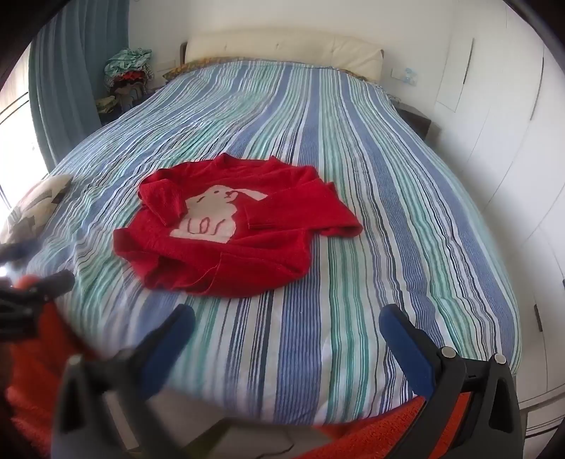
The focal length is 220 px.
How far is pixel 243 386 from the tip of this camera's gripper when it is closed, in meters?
0.17

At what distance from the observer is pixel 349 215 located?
377mm

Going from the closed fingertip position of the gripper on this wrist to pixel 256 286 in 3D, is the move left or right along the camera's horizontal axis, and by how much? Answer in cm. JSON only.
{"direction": "left", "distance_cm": 4.0}

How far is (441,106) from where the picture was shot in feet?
4.27

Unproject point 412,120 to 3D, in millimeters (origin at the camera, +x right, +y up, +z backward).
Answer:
(1037, 997, -1329)

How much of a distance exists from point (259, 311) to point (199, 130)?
690mm

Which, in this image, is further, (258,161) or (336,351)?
(258,161)

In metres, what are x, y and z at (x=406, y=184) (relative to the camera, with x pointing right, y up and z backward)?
(0.331, 0.160, -0.509)

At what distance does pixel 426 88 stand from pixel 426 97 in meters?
0.09

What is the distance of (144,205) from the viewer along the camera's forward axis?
403mm

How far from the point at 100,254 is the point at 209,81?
147.3 centimetres

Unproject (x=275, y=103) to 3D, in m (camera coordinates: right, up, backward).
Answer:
(-0.049, 0.733, -0.976)

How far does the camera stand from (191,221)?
0.39 metres

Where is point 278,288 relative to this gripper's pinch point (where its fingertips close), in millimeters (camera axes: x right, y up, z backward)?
(-10, -29, -184)

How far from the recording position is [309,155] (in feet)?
1.82

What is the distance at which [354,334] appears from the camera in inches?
10.58

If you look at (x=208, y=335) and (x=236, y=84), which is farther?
(x=236, y=84)

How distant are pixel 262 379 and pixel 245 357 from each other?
3.5 cm

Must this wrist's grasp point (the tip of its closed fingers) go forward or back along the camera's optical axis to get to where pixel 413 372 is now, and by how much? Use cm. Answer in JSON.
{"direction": "back", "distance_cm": 6.2}

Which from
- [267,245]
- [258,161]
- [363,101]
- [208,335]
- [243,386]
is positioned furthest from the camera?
[363,101]

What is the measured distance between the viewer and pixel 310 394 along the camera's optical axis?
0.22 metres

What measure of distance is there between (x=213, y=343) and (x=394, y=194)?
1.634ft

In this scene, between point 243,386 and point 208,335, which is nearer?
point 243,386

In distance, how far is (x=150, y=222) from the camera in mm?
372

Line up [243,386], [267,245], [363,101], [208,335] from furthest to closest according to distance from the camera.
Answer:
[363,101] → [267,245] → [208,335] → [243,386]

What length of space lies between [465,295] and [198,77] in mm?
1898

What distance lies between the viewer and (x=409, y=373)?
70mm
